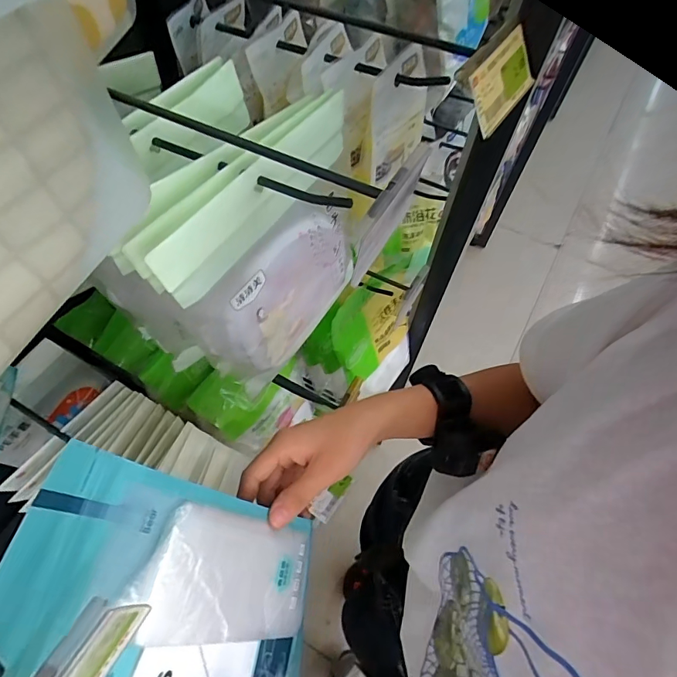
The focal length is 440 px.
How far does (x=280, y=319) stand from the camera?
376mm

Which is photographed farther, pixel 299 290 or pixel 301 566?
pixel 299 290

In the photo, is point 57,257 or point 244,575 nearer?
point 57,257

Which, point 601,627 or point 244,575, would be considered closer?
point 601,627

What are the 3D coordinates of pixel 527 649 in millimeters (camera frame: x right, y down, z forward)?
(100, 164, 233)

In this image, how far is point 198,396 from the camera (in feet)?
1.681

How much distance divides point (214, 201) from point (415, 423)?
9.25 inches

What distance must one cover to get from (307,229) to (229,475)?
0.298m

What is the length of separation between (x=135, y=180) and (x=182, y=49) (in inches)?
11.65

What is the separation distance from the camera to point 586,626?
0.210m

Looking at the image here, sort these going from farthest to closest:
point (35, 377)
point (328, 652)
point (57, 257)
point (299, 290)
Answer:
1. point (328, 652)
2. point (35, 377)
3. point (299, 290)
4. point (57, 257)

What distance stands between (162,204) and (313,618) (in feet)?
3.975

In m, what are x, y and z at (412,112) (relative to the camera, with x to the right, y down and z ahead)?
(0.062, -0.189, 0.369)

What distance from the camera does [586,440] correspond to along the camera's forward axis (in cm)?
24.1

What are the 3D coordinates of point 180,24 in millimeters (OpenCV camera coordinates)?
(-137, -273, 383)

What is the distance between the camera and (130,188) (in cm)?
17.9

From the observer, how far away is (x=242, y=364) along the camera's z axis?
37.5 cm

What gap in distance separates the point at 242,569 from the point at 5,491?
340mm

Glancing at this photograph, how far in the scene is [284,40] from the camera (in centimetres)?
37.7

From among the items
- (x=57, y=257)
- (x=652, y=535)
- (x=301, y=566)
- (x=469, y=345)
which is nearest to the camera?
(x=57, y=257)

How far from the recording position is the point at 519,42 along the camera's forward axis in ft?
1.022

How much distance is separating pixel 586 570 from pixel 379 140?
32.3cm

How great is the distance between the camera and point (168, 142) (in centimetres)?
30.5
